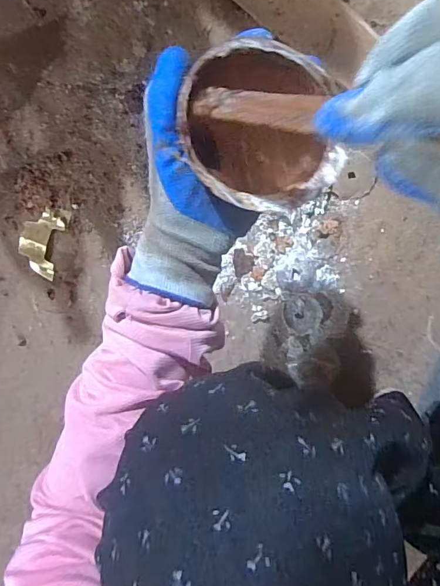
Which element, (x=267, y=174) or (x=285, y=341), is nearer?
(x=267, y=174)

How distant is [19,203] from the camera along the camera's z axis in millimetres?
517

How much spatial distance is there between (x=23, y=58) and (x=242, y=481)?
451 mm

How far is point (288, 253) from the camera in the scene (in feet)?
1.748

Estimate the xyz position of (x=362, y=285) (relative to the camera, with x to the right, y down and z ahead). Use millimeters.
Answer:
(169, -13, 543)

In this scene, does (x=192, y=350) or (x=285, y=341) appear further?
(x=285, y=341)

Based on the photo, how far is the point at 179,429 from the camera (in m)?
0.207

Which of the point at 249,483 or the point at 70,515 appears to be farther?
the point at 70,515

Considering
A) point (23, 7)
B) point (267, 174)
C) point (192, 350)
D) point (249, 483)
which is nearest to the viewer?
point (249, 483)

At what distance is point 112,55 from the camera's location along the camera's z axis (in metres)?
0.429

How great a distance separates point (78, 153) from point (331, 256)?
1.048 feet

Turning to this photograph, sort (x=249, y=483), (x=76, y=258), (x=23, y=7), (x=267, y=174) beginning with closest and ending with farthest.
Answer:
1. (x=249, y=483)
2. (x=267, y=174)
3. (x=23, y=7)
4. (x=76, y=258)

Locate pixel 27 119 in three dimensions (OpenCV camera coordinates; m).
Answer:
(-0.210, -0.191, 0.460)

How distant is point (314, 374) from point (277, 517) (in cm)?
39.7

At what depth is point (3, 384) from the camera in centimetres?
58.5

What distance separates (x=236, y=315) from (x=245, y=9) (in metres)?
0.345

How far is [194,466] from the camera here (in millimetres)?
195

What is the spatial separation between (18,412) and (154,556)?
477 mm

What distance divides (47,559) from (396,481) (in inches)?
8.21

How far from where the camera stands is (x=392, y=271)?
0.537m

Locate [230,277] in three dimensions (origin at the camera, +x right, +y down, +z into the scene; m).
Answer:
(0.012, -0.022, 0.539)

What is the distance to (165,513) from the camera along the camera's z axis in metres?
0.191

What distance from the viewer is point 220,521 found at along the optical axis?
0.599ft
